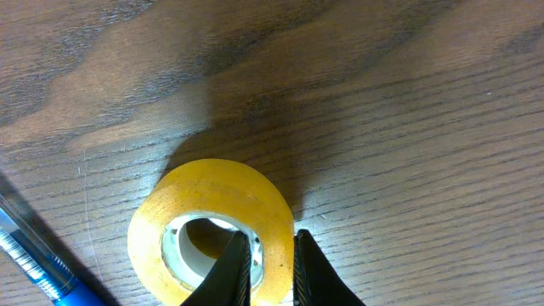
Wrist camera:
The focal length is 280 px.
- the spot at (216, 243) range from camera: 0.10 meters
- the spot at (70, 184) depth (from camera): 0.10 meters
- viewer distance to the spot at (303, 286): 0.07 meters
- the spot at (156, 37) z-depth: 0.08 meters
